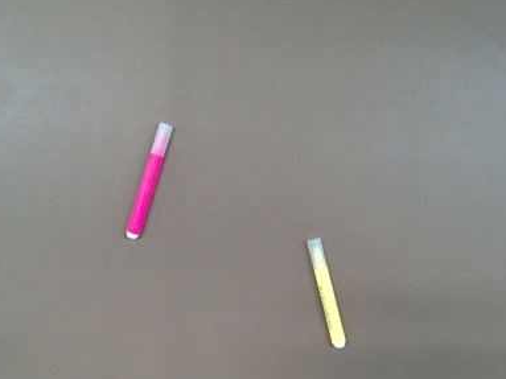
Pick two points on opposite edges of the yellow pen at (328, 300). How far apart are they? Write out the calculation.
Physical size ≈ 13.2 cm
Edges: (313, 240), (340, 347)
Size in the image = sqrt((340 - 313)^2 + (347 - 240)^2) = 110 px
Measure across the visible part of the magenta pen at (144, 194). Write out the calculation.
Physical size ≈ 13.2 cm
Edges: (132, 238), (165, 125)
Size in the image = sqrt((165 - 132)^2 + (238 - 125)^2) = 118 px
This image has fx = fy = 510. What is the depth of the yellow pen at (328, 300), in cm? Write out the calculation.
Depth = focal length * physical size / size in the image = 510 * 13.2 / 110 = 61.2 cm
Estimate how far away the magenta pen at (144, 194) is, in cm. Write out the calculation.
Depth = focal length * physical size / size in the image = 510 * 13.2 / 118 = 57.1 cm
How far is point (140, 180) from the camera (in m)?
0.58
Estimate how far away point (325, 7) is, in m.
0.55
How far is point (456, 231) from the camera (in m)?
0.59
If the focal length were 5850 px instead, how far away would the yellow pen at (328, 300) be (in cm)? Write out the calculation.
Depth = focal length * physical size / size in the image = 5850 * 13.2 / 110 = 702.0 cm
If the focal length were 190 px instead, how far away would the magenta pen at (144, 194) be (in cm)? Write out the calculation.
Depth = focal length * physical size / size in the image = 190 * 13.2 / 118 = 21.3 cm
